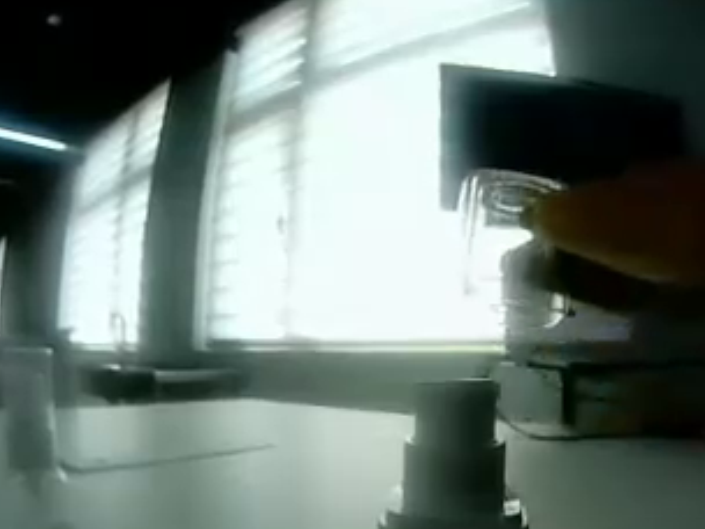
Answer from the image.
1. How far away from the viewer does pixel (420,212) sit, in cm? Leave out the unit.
168.9
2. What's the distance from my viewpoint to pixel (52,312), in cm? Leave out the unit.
373.2
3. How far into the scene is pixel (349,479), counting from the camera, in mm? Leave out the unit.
466
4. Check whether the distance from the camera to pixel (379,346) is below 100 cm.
no
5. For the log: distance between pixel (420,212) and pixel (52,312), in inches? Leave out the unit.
140.1
